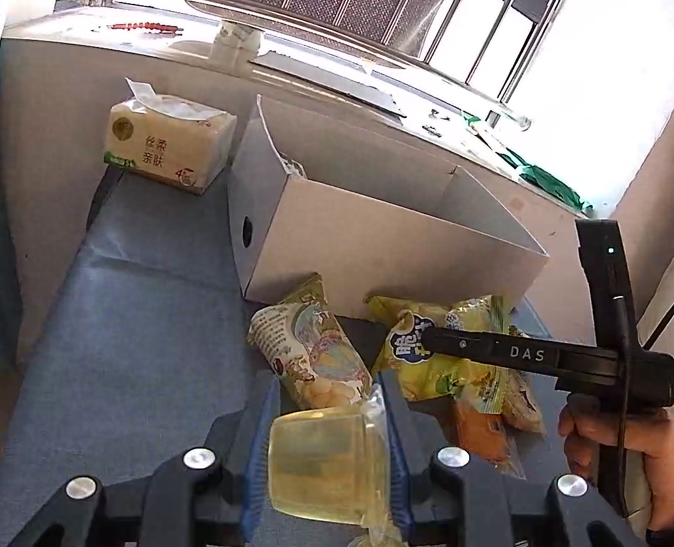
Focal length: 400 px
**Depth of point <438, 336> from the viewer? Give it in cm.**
27.8 cm

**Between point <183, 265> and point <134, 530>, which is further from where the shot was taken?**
point <183, 265>

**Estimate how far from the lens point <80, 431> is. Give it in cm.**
18.6 cm

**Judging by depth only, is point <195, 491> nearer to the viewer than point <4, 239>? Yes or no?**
yes

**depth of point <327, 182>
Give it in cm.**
49.2 cm

